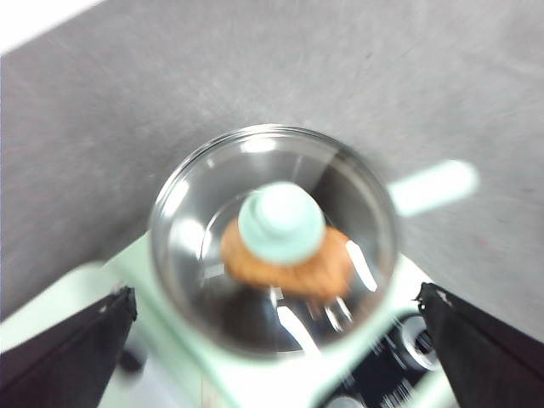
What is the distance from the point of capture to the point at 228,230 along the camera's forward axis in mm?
256

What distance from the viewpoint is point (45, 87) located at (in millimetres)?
440

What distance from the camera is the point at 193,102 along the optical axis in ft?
1.463

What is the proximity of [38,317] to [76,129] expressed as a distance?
229mm

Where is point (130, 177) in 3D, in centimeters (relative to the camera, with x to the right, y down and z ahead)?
(-15.5, -2.8, 40.6)

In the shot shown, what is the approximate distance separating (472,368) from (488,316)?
0.013m

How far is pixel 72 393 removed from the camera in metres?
0.092

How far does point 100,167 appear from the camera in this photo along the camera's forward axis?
0.408 meters

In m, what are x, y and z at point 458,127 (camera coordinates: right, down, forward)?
(0.213, -0.092, 0.459)

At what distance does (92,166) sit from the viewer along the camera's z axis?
0.408m

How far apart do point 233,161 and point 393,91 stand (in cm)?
29.5

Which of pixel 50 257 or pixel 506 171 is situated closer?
pixel 50 257

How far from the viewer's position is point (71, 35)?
0.470 metres

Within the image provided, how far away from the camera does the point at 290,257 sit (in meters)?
0.220

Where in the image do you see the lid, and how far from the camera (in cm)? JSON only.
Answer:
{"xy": [196, 221], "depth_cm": 26.0}

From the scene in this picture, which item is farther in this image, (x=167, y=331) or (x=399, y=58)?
(x=399, y=58)

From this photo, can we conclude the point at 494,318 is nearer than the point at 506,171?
Yes

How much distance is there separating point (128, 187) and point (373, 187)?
26.0 centimetres

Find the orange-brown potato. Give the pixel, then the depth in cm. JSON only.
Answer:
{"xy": [331, 272], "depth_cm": 24.0}
